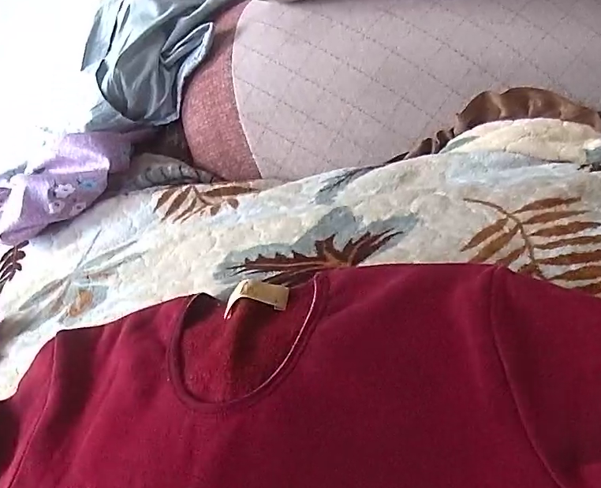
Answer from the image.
Query: How far is the shirt @ x=363, y=463 from where the picture was taken?
Result: 195 mm
Query: From where this photo was taken, how far away is the spot at pixel x=209, y=406?
Result: 258 mm
Query: Given the spot at pixel x=423, y=282 and the spot at pixel x=558, y=413, return the one closer to the camera.
Result: the spot at pixel x=558, y=413
Query: In this picture, how far from the camera is the spot at pixel x=143, y=251?
Result: 465 mm
Query: So is the spot at pixel x=63, y=90 further from the camera than 300 mm, would you say?
Result: yep
Query: the spot at pixel x=41, y=262 vs the spot at pixel x=67, y=389, which is further away
Result: the spot at pixel x=41, y=262
Query: How far is the shirt @ x=363, y=463 located from the spot at pixel x=143, y=251?
Result: 337 mm
